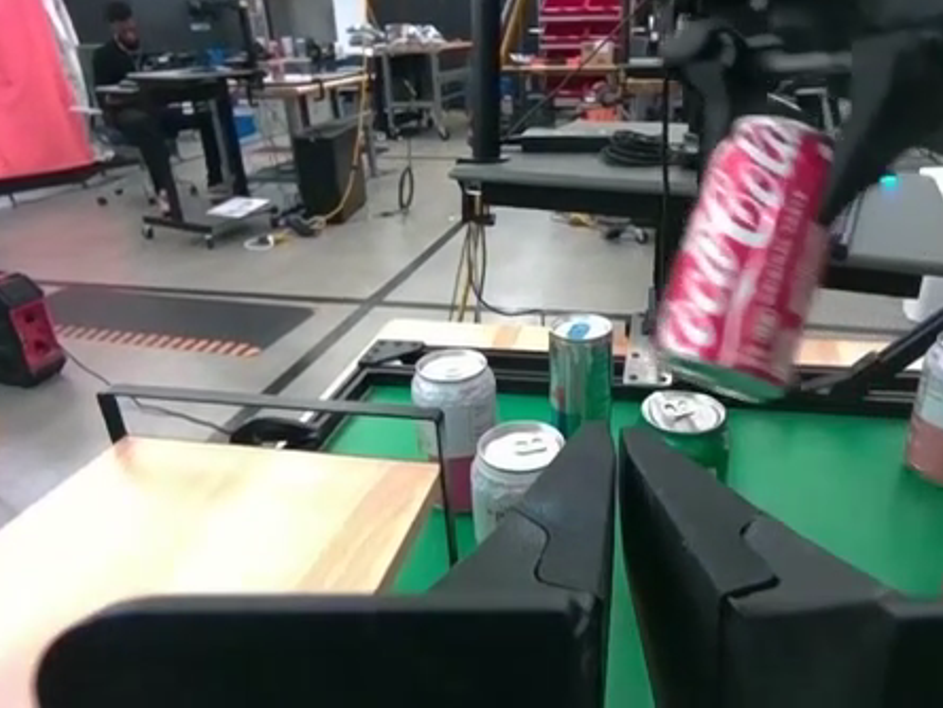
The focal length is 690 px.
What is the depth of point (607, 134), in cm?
123.7
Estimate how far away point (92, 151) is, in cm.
482.5
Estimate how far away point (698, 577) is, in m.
0.065
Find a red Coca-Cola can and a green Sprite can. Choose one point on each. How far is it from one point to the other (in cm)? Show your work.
Red Coca-Cola can: at (746, 270), depth ≈ 30.1 cm
Green Sprite can: at (685, 414), depth ≈ 45.4 cm
Difference across the image ≈ 8.1 cm
Depth difference = 45.4 - 30.1 = 15.3 cm
Distance = √(difference across the image² + depth difference²) = √(8.1² + 15.3²) = 17.3 cm
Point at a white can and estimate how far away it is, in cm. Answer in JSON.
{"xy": [520, 446], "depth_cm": 43.0}
